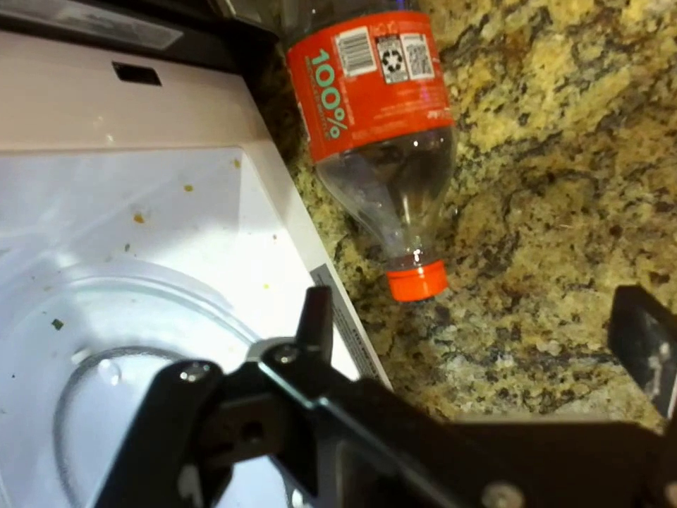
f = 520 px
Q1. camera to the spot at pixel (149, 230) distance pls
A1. 296 millimetres

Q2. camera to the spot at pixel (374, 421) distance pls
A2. 87 millimetres

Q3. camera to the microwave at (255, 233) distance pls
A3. 272 millimetres

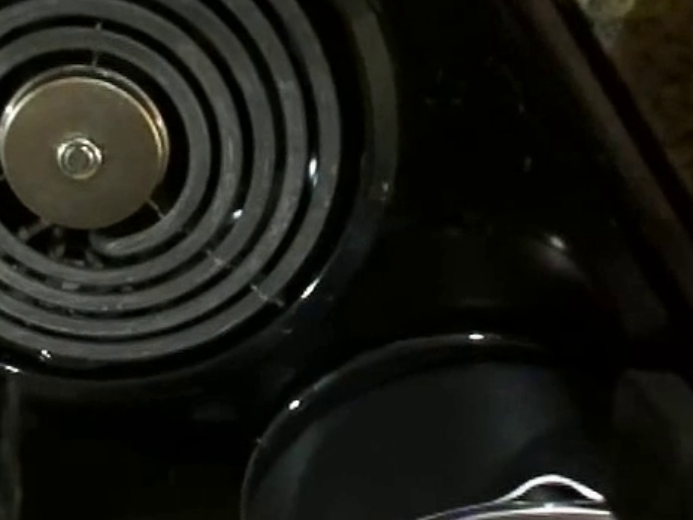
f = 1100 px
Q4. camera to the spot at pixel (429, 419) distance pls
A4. 422 millimetres

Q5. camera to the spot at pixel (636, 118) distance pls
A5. 462 millimetres

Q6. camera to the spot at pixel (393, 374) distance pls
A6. 448 millimetres

